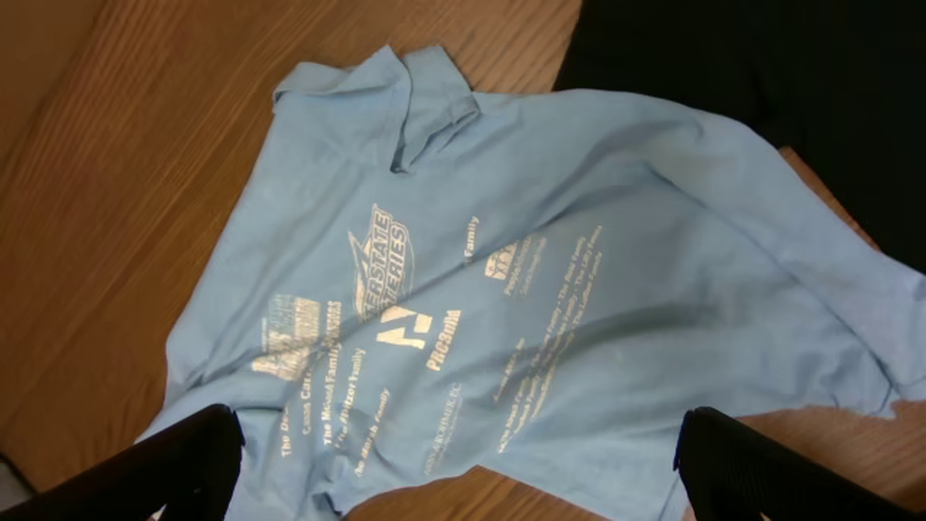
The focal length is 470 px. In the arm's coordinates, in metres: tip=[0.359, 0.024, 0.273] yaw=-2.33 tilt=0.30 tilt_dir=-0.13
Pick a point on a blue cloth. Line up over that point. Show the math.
Blue cloth: pixel (518, 272)
Going straight down, the gripper lands at: (525, 238)
Error right in the picture ≈ -0.005 m
Error up in the picture ≈ -0.028 m
Picture right, in the arm's axes = (cos(yaw), sin(yaw)) = (cos(-2.33), sin(-2.33)) = (-0.688, -0.725)
Picture up, in the arm's axes = (-sin(yaw), cos(yaw)) = (0.725, -0.688)
Move = error right × picture right + error up × picture up = -0.005 × (-0.688, -0.725) + (-0.028) × (0.725, -0.688) = (-0.017, 0.023) m
New position = tip + move = (0.359, 0.024) + (-0.017, 0.023) = (0.342, 0.047) m
Length of the move = √((-0.017)² + 0.023²) = 0.029 m
Lined up before moving (within 0.02 m)? 0.029 ≥ 0.02, so no
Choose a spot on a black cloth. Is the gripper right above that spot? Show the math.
Black cloth: pixel (805, 67)
Going straight down, the gripper lands at: (525, 238)
Error right in the picture ≈ 0.179 m
Error up in the picture ≈ 0.121 m
Picture right, in the arm's axes = (cos(yaw), sin(yaw)) = (cos(-2.33), sin(-2.33)) = (-0.688, -0.725)
Picture up, in the arm's axes = (-sin(yaw), cos(yaw)) = (0.725, -0.688)
Move = error right × picture right + error up × picture up = 0.179 × (-0.688, -0.725) + 0.121 × (0.725, -0.688) = (-0.035, -0.213) m
New position = tip + move = (0.359, 0.024) + (-0.035, -0.213) = (0.324, -0.189) m
Length of the move = √((-0.035)² + (-0.213)²) = 0.216 m
Lined up (within 0.02 m)? 0.216 ≥ 0.02, so no
